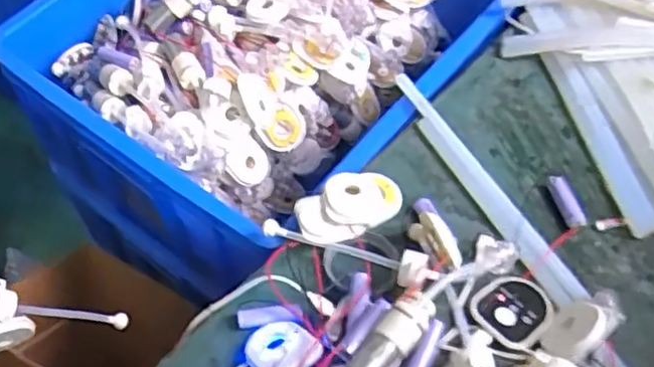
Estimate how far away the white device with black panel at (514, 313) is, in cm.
50.0
